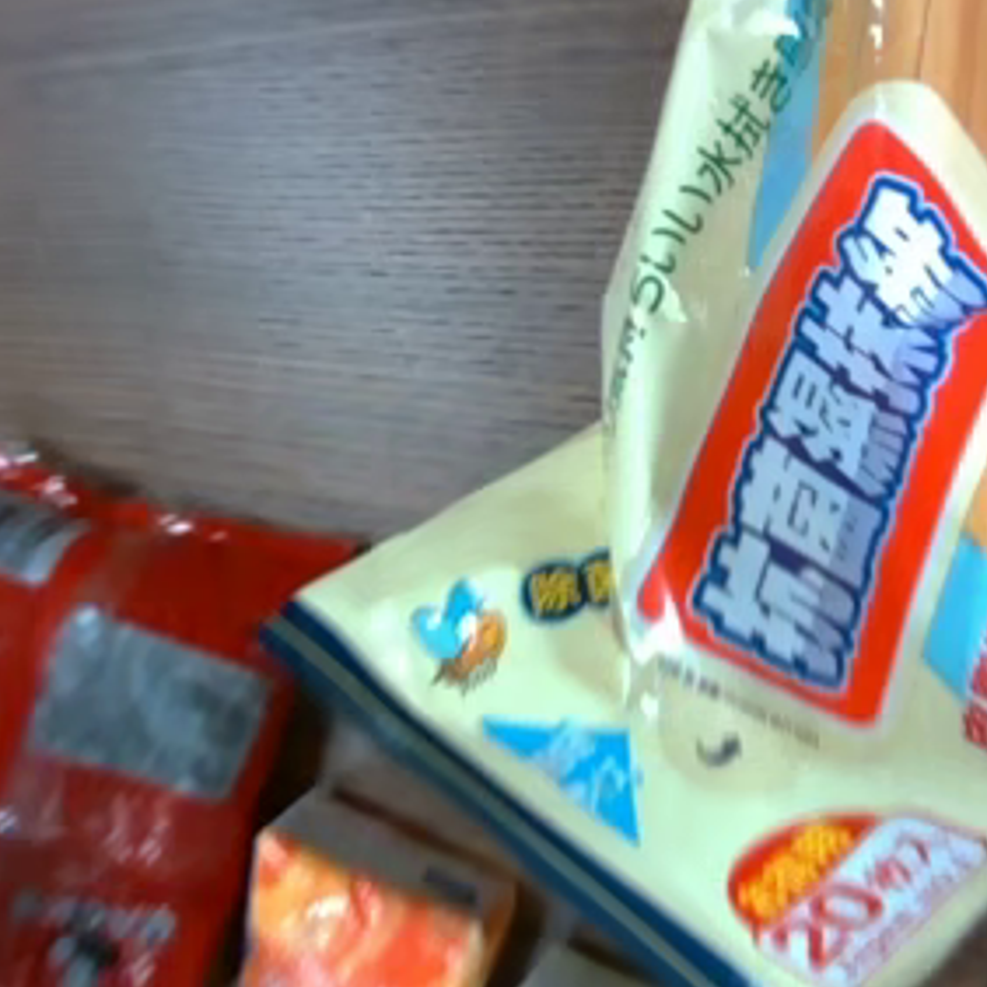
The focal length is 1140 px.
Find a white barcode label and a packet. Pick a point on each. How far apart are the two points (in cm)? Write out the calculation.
White barcode label: pixel (152, 712), depth: about 23.7 cm
Packet: pixel (82, 712), depth: about 23.5 cm
Gap in the image plane: about 1.4 cm
Depth gap = 23.7 - 23.5 = 0.2 cm
Distance = sqrt(gap in the image plane^2 + depth gap^2) = sqrt(1.4^2 + 0.2^2) = 1.4 cm
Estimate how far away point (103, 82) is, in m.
0.263
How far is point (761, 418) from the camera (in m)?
0.164
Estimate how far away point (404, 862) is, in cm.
23.8
